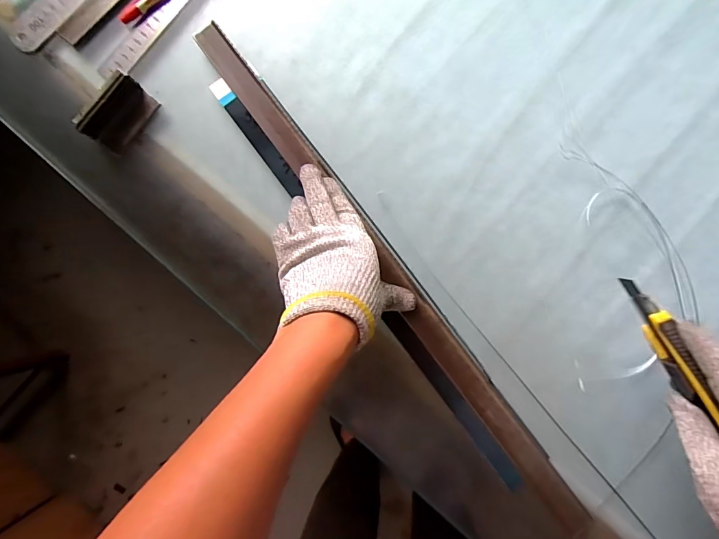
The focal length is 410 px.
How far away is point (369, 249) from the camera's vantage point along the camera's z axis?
1.094 feet

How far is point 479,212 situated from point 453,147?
6.9cm

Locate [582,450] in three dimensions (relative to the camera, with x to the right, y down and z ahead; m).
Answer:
(0.204, 0.165, 0.374)

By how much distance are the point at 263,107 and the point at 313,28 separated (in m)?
0.098

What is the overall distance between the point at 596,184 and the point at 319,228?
0.868 ft

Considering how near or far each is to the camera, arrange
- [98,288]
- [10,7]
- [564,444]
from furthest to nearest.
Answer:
[98,288]
[10,7]
[564,444]

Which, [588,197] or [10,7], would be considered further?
[10,7]

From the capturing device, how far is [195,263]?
0.399m

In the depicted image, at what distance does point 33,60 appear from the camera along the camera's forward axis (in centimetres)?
41.7

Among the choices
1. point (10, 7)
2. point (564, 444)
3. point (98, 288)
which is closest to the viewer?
point (564, 444)

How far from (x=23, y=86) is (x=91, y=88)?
67 millimetres

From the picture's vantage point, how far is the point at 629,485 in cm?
37.0

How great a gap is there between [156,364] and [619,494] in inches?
47.13

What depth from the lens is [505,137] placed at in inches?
15.61

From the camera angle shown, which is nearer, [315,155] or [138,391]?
[315,155]

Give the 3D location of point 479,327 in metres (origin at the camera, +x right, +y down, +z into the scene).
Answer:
(0.114, 0.055, 0.388)

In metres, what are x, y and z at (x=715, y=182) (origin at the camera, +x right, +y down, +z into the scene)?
(0.334, -0.082, 0.377)

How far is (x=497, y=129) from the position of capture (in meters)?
0.397

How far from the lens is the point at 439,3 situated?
16.03 inches

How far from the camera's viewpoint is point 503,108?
39.7 cm

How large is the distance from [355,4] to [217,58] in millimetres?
148

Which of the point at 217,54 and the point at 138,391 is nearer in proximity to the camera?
the point at 217,54

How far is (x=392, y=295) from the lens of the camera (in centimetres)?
36.8
